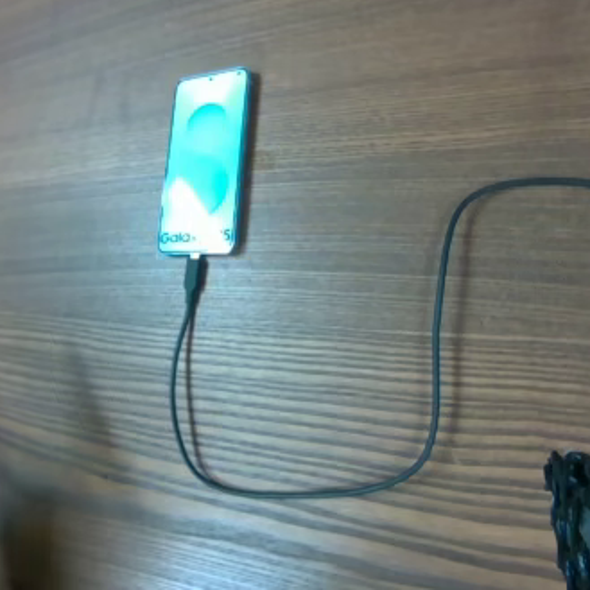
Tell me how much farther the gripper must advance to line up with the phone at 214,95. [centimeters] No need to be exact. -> Approx. 40 centimeters.
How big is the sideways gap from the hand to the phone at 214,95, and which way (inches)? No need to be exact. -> Left by 2 inches.
